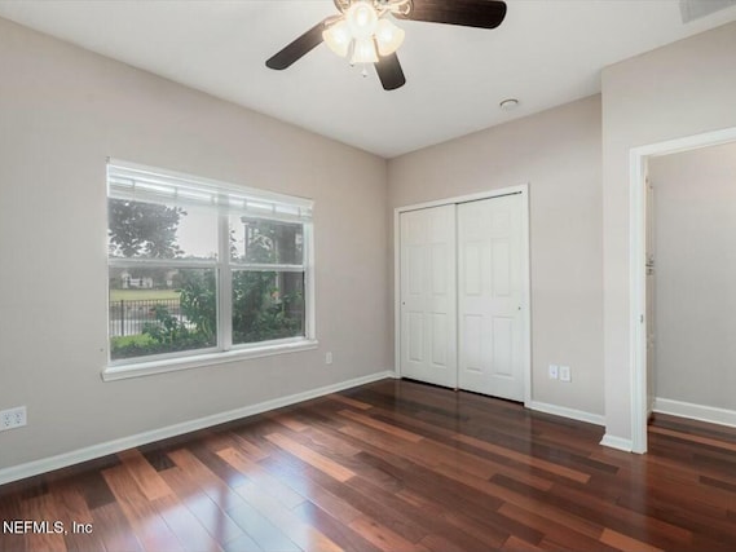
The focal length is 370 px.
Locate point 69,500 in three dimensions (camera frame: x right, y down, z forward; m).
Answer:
(-1.60, 1.21, 1.95)

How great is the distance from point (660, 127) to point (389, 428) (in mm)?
2859

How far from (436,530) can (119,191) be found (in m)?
2.89

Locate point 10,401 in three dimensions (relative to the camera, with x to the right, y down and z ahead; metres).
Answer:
(-2.10, 0.74, 2.14)

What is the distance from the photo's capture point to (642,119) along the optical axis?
8.32 ft

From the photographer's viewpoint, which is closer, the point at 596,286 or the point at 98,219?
the point at 98,219

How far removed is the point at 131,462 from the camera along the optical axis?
2.37 m

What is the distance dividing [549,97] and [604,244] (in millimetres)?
1354

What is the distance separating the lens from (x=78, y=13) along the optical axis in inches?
83.3

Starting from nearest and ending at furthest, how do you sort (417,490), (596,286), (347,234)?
(417,490) < (596,286) < (347,234)

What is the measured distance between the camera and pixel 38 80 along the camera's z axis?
2263mm

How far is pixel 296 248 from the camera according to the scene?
3.78m

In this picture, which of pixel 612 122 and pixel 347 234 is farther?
pixel 347 234

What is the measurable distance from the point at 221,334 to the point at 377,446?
1.61m

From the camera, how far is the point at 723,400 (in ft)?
9.87

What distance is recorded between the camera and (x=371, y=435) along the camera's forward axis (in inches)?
111

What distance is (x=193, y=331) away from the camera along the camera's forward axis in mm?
3048

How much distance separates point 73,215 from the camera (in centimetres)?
238

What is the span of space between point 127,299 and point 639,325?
3611 millimetres

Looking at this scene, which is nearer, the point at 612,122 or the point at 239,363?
the point at 612,122

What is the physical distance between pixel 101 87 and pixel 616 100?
3.58 meters

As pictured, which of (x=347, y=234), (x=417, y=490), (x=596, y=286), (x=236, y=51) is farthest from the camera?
(x=347, y=234)

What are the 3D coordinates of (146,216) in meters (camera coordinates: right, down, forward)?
(-1.68, -0.45, 2.78)
